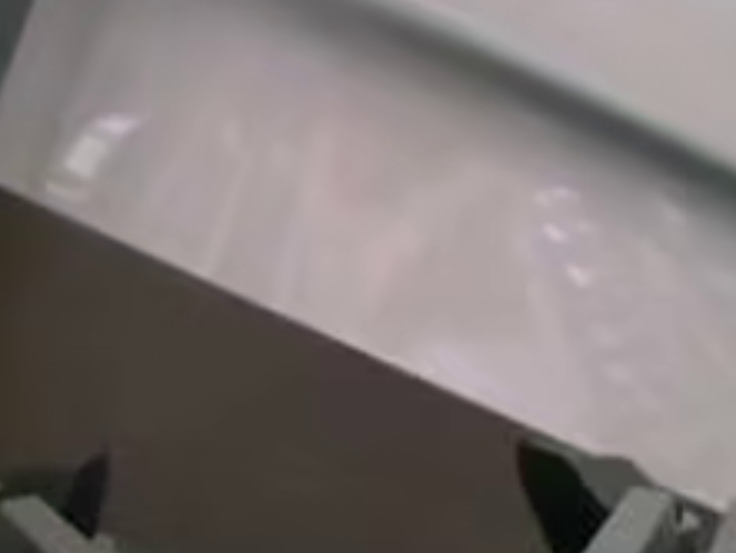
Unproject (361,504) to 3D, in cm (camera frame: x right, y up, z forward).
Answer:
(-0.4, -9.4, 46.5)

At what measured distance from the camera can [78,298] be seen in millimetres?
506

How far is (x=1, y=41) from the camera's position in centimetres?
70.7

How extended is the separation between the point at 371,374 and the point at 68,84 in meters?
0.306

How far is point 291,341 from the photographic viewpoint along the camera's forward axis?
0.566 metres

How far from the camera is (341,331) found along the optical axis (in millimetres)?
776

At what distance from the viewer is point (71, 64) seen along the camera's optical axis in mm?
714

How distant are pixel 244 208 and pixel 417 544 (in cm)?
34.4

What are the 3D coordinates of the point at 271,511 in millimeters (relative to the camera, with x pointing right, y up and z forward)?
(-39, -91, 432)

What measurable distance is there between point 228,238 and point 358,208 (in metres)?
0.092

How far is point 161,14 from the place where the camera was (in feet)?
2.308

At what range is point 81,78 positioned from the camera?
0.717 m

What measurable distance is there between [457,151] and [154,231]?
215mm

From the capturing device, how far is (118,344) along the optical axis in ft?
1.601

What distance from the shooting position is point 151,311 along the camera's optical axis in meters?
0.525

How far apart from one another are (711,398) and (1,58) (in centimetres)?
53.7

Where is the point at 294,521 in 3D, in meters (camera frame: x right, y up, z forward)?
(-0.030, -0.095, 0.433)

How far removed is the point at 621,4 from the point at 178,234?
329mm
